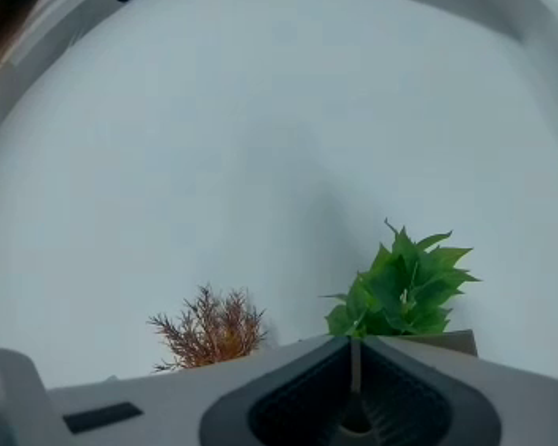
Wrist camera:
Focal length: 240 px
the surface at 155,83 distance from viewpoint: 79 cm
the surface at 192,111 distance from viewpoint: 71 cm
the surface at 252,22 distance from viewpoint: 73 cm
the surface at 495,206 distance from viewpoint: 43 cm
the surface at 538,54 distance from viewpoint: 39 cm
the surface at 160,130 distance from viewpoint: 73 cm
